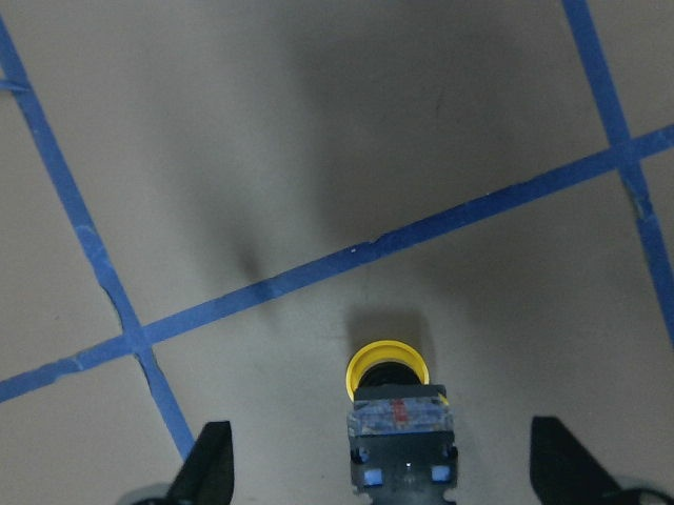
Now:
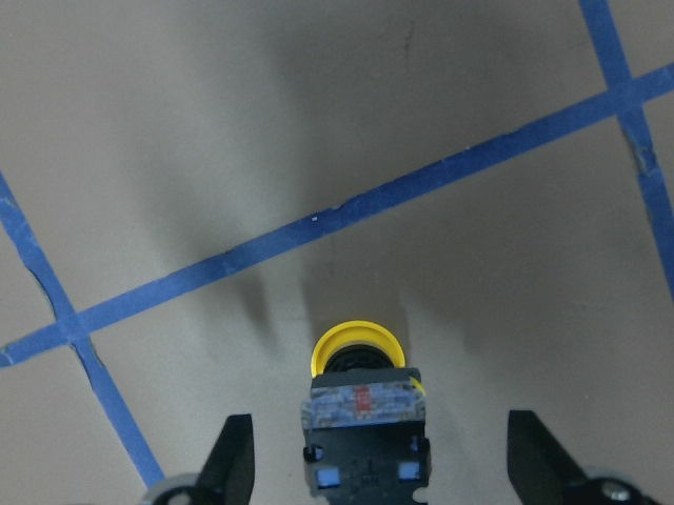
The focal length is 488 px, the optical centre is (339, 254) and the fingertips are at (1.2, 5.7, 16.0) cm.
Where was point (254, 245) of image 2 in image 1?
[299, 272]
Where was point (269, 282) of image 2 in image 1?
[310, 304]
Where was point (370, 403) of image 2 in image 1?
[406, 415]
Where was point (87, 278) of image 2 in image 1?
[153, 296]
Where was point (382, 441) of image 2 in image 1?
[418, 448]
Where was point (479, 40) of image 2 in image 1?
[499, 104]
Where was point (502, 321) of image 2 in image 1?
[516, 344]
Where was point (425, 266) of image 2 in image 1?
[449, 294]
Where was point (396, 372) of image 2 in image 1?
[425, 389]
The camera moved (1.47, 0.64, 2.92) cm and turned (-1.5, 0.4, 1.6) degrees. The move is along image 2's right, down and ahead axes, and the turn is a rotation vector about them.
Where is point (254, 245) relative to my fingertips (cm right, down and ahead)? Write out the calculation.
In image 1: (299, 272)
Lens distortion: small
With the camera's turn undone = (299, 272) rotated by (1.5, -0.4, -1.6) degrees = (296, 260)
Disparity in x = 296 - 254 = 42 px
Pixels from centre = 296 - 339 = -43 px
Depth = (focal length · move right - pixels from centre · move ahead) / disparity = (488 · 1.47 - (-43) · 2.92) / 42 = (717.36 - (-125.56)) / 42 = 842.92 / 42 = 20.1 cm
Right of the camera = (x - centre x) · depth / focal length = (254 - 339) · 20.1 / 488 = -3.5 cm
Down from the camera = (y - centre y) · depth / focal length = (245 - 254) · 20.1 / 488 = -0.4 cm
Offset = (right, down, depth) - fingertips = (-3.5, -0.4, 20.1) - (1.2, 5.7, 16.0) = (-4.7, -6.1, 4.1) cm
Would the fingertips close on that exact spot? no
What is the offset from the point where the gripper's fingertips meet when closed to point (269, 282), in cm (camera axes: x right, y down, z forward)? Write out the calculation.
In image 1: (310, 304)
Lens distortion: small
With the camera's turn undone = (310, 304) rotated by (1.5, -0.4, -1.6) degrees = (308, 292)
Disparity in x = 308 - 269 = 39 px
Pixels from centre = 308 - 339 = -31 px
Depth = (focal length · move right - pixels from centre · move ahead) / disparity = (488 · 1.47 - (-31) · 2.92) / 39 = (717.36 - (-90.52)) / 39 = 807.88 / 39 = 20.7 cm
Right of the camera = (x - centre x) · depth / focal length = (269 - 339) · 20.7 / 488 = -3.0 cm
Down from the camera = (y - centre y) · depth / focal length = (282 - 254) · 20.7 / 488 = 1.2 cm
Offset = (right, down, depth) - fingertips = (-3.0, 1.2, 20.7) - (1.2, 5.7, 16.0) = (-4.2, -4.5, 4.7) cm
Would the fingertips close on that exact spot? no
